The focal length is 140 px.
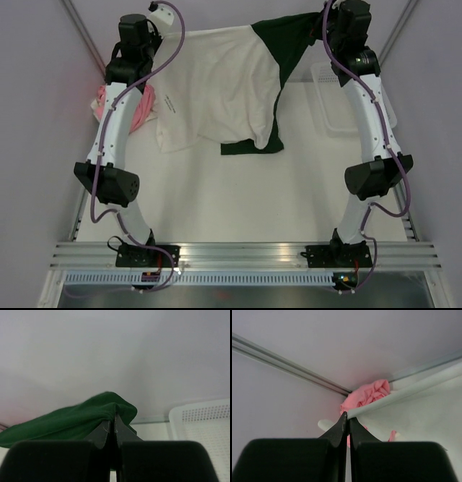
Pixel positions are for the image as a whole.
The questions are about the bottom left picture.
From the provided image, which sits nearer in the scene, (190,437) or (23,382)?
(23,382)

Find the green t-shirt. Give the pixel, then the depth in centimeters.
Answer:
(72, 421), 13.6 centimeters

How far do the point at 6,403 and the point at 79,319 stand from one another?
0.530 meters

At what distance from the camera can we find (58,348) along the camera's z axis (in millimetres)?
353

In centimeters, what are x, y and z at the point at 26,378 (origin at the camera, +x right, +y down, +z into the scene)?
(-28.8, -5.8, 45.4)

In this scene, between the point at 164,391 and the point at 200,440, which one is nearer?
the point at 164,391

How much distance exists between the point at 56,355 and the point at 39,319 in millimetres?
90

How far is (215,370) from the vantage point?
37.1 centimetres

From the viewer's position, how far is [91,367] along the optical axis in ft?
1.303

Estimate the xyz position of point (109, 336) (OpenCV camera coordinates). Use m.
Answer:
(-0.011, -0.137, 0.316)

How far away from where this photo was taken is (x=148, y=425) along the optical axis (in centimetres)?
59.7

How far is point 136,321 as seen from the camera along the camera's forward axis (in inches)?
11.31

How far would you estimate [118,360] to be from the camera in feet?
1.208

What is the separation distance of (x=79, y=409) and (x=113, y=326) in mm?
223

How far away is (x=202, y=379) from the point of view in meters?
0.405

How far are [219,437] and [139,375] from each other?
37.9cm

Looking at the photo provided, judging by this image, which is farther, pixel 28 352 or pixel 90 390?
pixel 90 390

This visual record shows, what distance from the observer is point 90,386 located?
1.518ft
